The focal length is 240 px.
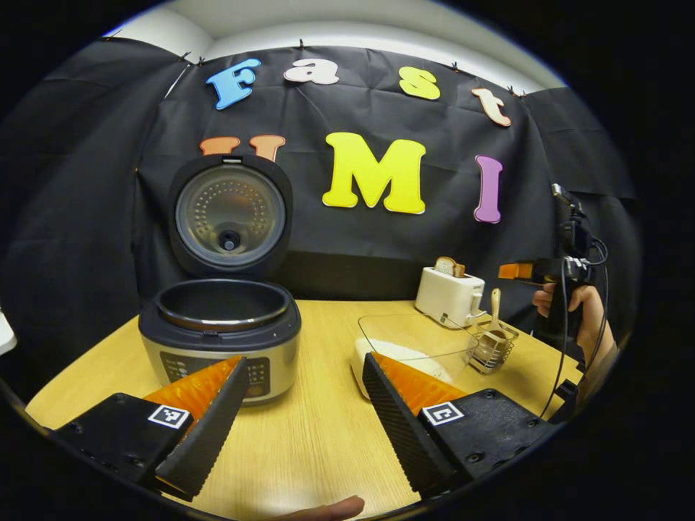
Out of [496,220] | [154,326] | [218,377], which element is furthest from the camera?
[496,220]

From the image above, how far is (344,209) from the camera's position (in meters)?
0.682

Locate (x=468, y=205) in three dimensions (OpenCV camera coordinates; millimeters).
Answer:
(418, -210, 688)

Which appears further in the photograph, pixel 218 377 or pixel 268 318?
pixel 268 318

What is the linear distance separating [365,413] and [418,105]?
98.8 cm

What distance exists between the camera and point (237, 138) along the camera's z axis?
617 mm

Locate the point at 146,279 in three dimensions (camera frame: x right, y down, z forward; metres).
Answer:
(-0.729, 0.080, 0.601)

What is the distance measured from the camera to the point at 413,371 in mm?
116

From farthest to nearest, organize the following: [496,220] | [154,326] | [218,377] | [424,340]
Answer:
[496,220], [424,340], [154,326], [218,377]

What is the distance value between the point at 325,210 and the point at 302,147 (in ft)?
0.827

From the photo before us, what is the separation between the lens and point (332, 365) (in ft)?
1.222

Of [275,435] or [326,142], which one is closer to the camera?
[275,435]

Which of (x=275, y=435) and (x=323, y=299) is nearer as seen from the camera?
(x=275, y=435)

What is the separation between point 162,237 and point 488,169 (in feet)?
3.911

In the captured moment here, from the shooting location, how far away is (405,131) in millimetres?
645

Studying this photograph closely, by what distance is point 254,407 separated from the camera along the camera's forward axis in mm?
228

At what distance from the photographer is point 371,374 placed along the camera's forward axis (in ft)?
0.411

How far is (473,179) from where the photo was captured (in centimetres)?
66.8

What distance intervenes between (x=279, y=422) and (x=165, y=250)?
2.443 feet

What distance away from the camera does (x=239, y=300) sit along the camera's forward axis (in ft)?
1.166

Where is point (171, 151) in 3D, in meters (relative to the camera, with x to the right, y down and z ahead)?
(-0.608, -0.461, 0.556)

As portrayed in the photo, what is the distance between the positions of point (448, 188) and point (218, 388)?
2.610ft

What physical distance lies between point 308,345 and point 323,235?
1.234 ft
